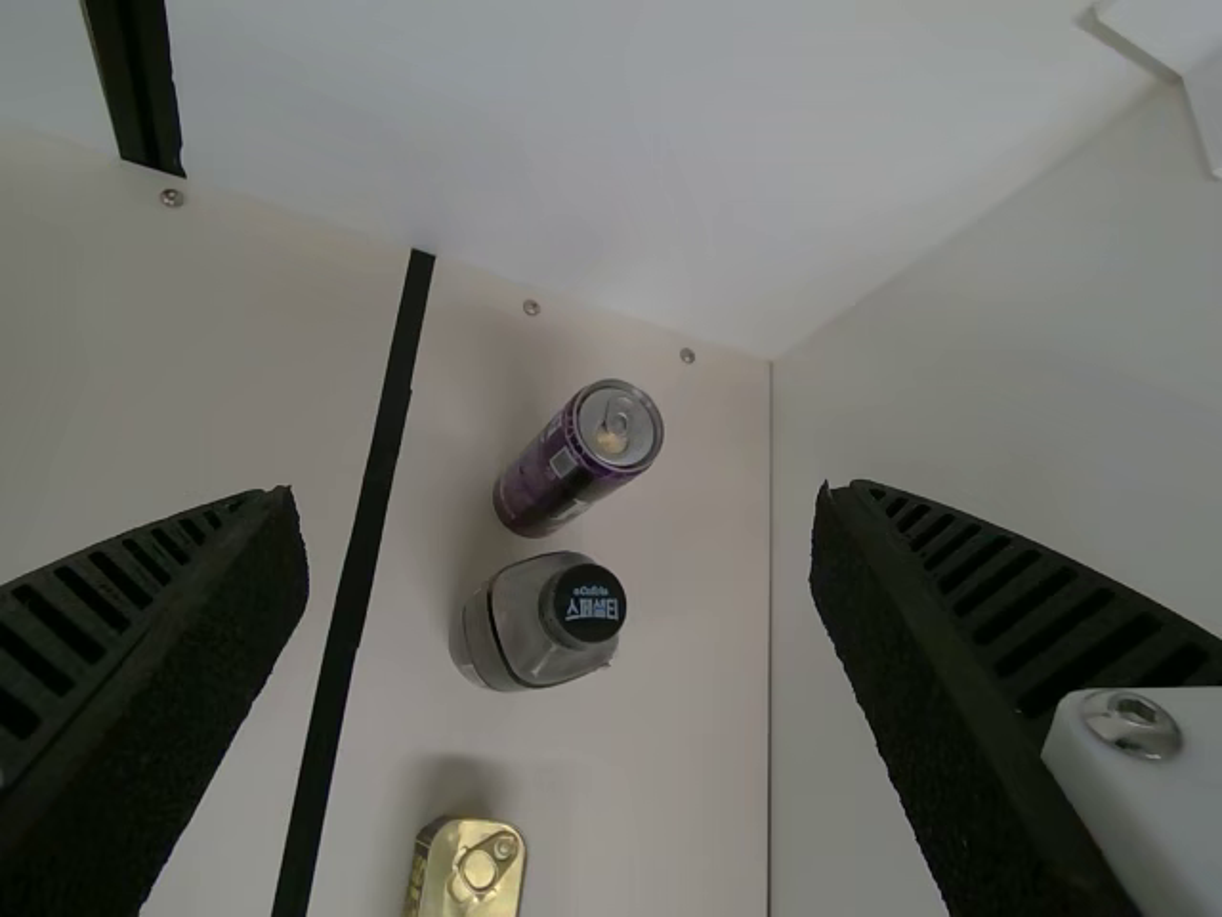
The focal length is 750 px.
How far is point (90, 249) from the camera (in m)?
0.469
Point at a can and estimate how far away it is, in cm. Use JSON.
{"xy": [600, 440], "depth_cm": 40.2}
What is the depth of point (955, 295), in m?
0.486
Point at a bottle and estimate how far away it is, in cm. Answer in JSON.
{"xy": [541, 625], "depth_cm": 35.8}
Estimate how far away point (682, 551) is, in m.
0.574
